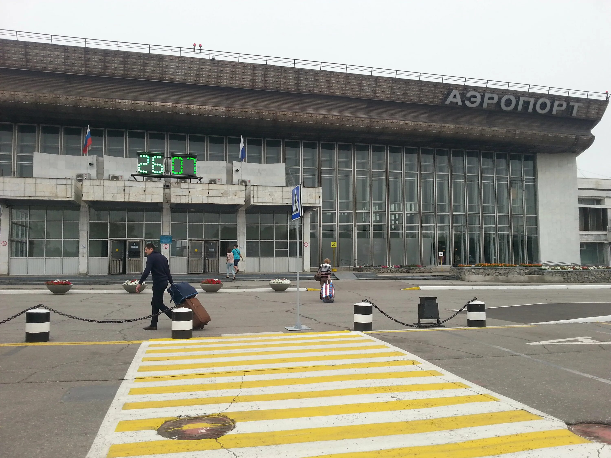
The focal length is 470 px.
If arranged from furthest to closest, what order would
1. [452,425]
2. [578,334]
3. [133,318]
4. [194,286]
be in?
1. [194,286]
2. [133,318]
3. [578,334]
4. [452,425]

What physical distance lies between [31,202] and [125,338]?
1073 inches

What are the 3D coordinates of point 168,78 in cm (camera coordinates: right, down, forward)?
(-1071, -1173, 3688)

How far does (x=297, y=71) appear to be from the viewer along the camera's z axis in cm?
3912

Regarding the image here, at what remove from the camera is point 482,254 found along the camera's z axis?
46938 mm

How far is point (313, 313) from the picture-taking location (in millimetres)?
15586

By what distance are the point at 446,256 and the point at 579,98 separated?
19.6m

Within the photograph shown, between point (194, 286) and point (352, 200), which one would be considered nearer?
point (194, 286)

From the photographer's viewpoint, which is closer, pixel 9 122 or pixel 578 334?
pixel 578 334

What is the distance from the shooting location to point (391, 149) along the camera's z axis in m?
45.5

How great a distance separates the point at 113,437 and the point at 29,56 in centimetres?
3803

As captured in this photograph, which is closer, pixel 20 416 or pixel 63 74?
pixel 20 416

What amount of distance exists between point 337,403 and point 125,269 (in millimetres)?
32065

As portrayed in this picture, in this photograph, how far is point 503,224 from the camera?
157ft

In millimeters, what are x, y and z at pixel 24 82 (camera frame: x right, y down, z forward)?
(-21016, -10930, 35281)

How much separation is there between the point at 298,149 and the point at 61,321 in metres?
31.5

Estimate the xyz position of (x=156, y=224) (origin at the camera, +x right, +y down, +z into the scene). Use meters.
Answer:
(-11.33, -0.38, 35.94)

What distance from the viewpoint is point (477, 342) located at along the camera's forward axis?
10.7m

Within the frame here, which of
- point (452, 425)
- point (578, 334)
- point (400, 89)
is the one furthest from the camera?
point (400, 89)

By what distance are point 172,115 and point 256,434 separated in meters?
35.2

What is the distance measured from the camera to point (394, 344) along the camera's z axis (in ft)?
33.5

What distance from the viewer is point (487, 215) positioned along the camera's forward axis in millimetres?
47531

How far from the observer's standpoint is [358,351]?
30.5 feet
